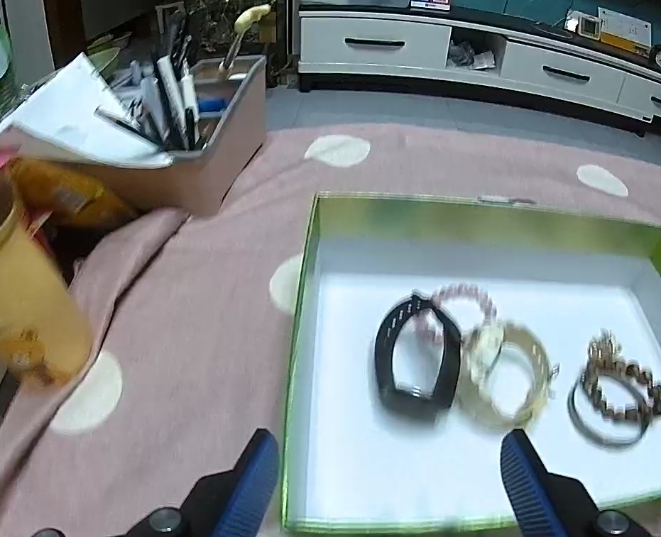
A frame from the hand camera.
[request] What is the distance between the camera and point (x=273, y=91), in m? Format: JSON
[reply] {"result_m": 1.819}
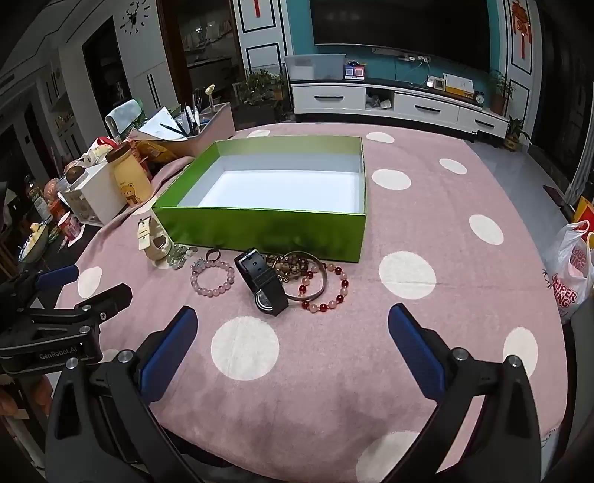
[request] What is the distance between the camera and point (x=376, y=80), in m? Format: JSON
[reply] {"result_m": 1.490}
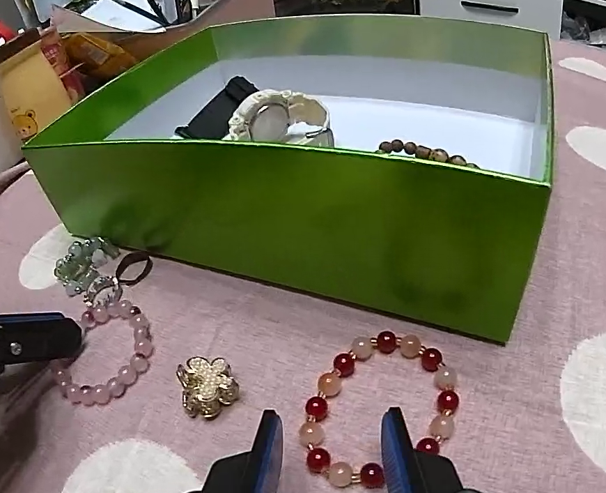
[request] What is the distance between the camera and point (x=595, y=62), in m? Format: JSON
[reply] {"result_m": 0.387}
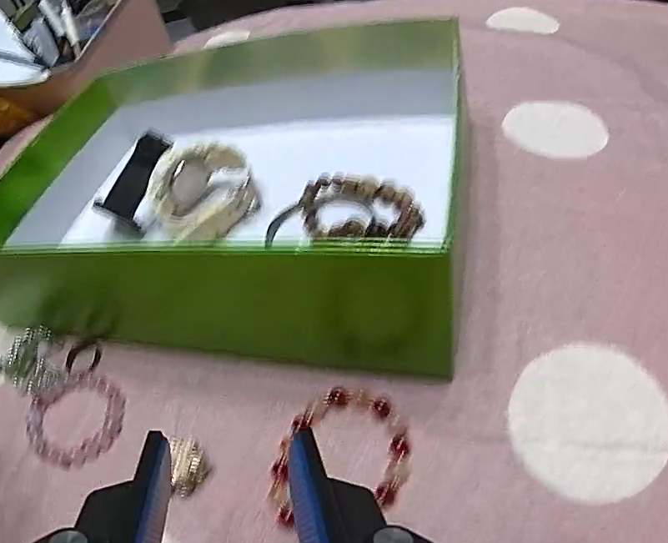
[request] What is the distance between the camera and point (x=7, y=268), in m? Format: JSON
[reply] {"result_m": 0.220}
